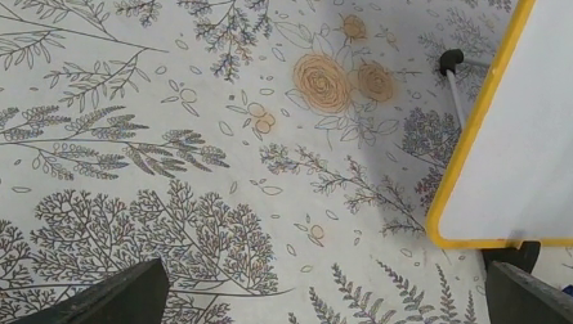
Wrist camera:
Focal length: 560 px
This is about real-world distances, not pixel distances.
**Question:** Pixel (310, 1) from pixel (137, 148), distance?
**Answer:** 15.5 centimetres

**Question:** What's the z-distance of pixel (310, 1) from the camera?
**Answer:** 35.1 centimetres

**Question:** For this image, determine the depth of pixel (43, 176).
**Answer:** 23.5 centimetres

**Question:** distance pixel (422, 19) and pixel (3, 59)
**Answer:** 27.3 centimetres

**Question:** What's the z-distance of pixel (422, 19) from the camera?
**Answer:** 40.0 centimetres

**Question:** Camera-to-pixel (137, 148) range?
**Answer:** 25.9 centimetres

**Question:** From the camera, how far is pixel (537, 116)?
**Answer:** 27.9 centimetres

